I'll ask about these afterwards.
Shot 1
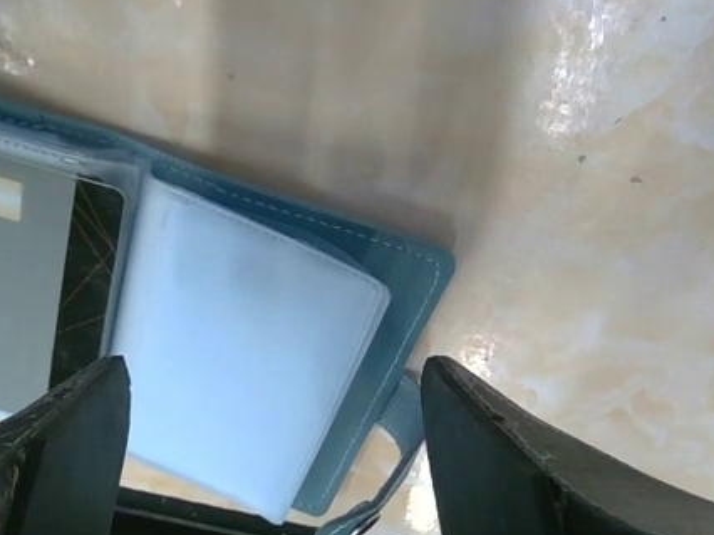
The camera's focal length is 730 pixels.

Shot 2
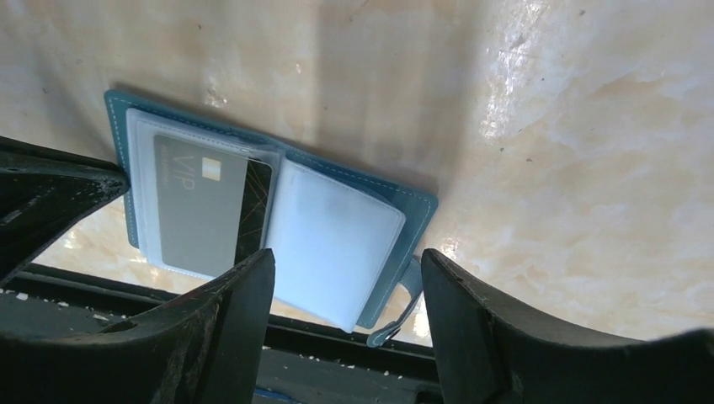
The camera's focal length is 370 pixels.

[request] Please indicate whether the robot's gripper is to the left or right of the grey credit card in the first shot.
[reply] right
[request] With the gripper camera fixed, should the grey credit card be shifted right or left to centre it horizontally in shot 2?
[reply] right
